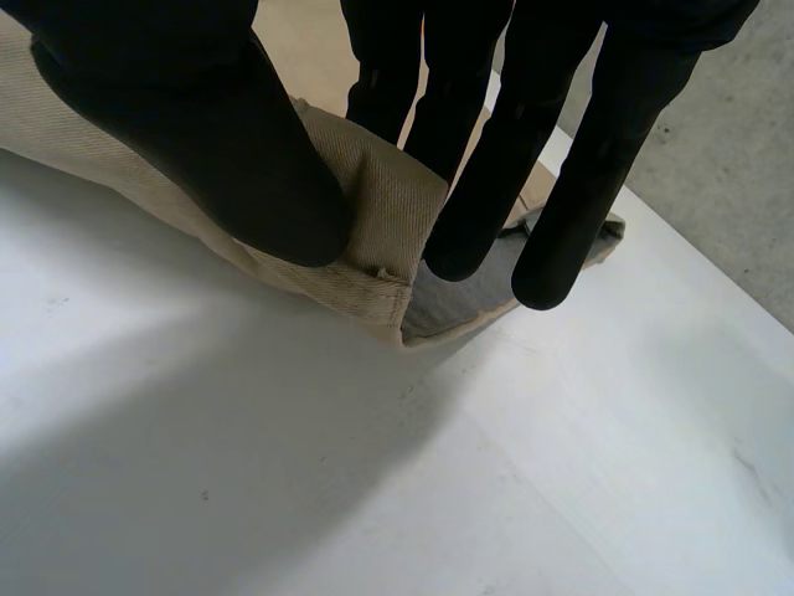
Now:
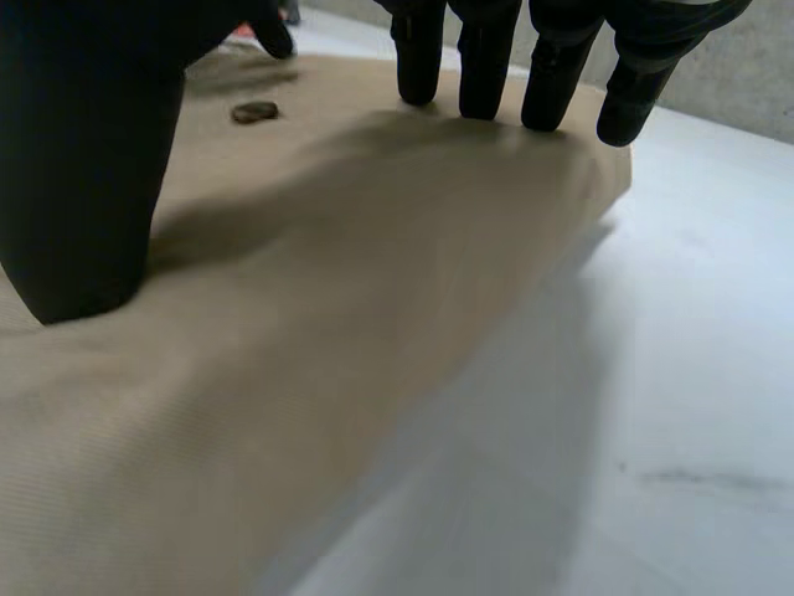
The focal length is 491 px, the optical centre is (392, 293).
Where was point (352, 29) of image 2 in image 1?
out of view
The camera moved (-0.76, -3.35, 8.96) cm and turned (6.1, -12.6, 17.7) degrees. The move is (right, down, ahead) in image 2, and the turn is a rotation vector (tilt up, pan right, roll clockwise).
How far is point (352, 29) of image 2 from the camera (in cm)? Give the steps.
Match in image 1: out of view, so can't triangulate
Estimated depth ~ 67.6 cm
